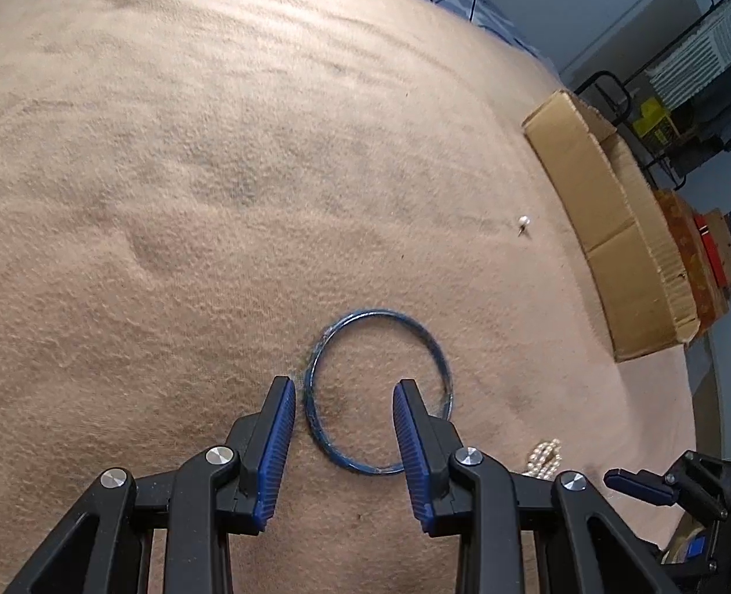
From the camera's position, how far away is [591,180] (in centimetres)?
25.4

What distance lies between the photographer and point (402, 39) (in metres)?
0.283

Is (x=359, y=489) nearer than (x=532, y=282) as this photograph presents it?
Yes

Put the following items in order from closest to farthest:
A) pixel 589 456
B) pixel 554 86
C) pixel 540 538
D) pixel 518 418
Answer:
pixel 540 538 → pixel 518 418 → pixel 589 456 → pixel 554 86

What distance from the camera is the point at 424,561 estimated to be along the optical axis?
0.128 metres

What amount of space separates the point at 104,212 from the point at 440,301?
163mm

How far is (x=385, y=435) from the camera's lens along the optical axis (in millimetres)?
142

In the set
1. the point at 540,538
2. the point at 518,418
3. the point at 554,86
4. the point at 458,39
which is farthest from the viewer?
the point at 554,86

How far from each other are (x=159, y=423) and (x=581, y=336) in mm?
266

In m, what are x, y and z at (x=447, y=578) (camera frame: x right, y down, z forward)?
(0.041, 0.133, 0.129)

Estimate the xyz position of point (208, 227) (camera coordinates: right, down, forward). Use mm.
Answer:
(-65, -29, 137)

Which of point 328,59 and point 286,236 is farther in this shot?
point 328,59

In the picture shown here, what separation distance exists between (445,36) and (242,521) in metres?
0.471

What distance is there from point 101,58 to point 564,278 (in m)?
0.355

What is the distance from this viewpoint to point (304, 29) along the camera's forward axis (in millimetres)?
222

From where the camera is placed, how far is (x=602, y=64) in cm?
153.8

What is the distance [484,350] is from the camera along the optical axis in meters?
0.182

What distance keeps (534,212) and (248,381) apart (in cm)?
24.3

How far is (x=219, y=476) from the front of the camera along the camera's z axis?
0.069m

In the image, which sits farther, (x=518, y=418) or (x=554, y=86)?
(x=554, y=86)

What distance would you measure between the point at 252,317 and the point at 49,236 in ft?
0.313

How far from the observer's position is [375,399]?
0.145 m

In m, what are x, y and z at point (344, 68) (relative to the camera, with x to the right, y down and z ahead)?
(-0.012, -0.163, 0.220)
